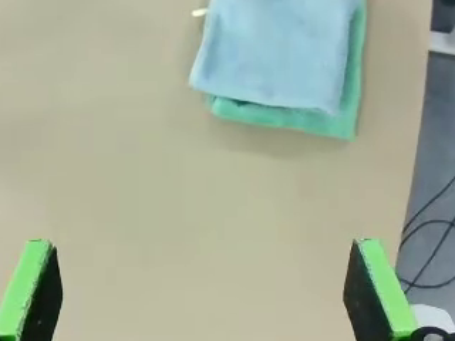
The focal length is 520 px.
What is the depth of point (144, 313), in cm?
59.0
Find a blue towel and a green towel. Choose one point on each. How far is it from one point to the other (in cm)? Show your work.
Blue towel: pixel (279, 34), depth ≈ 58.3 cm
Green towel: pixel (344, 100), depth ≈ 55.9 cm
Offset across the image ≈ 10.3 cm
Depth offset = 58.3 − 55.9 = 2.4 cm
Total distance = √(offset across the image² + depth offset²) = √(10.3² + 2.4²) = 10.6 cm
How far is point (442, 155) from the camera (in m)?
1.351
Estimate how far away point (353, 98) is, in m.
0.557
